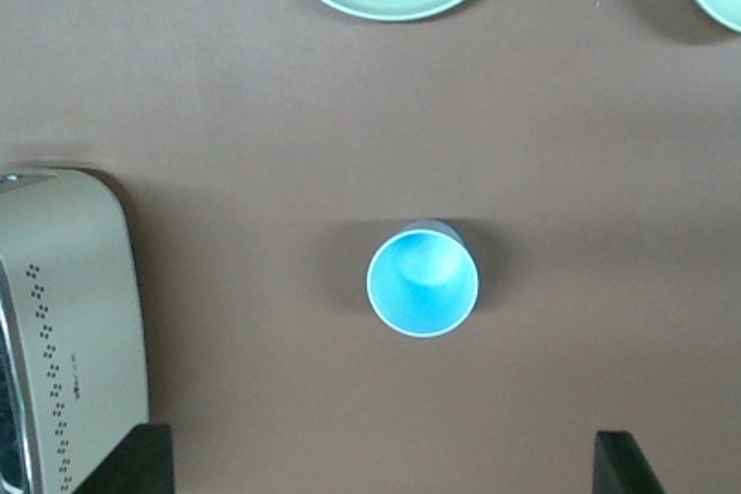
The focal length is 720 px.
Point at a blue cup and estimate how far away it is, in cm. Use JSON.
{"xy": [421, 275], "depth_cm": 56.5}
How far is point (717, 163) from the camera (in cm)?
55.3
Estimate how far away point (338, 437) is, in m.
0.610
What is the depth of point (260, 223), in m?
0.577
